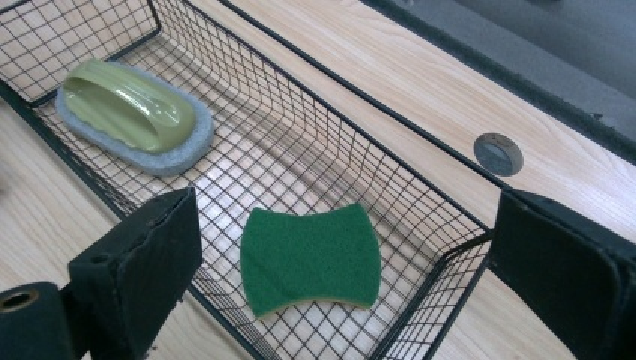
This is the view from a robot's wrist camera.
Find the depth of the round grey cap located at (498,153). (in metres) roughly 0.326 metres
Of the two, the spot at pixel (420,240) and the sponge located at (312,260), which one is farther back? the spot at pixel (420,240)
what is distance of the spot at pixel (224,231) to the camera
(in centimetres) roughly 26.1 centimetres
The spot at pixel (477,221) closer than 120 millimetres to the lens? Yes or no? no
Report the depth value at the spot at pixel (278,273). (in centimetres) roughly 22.5 centimetres
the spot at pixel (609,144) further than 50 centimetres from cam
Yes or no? yes
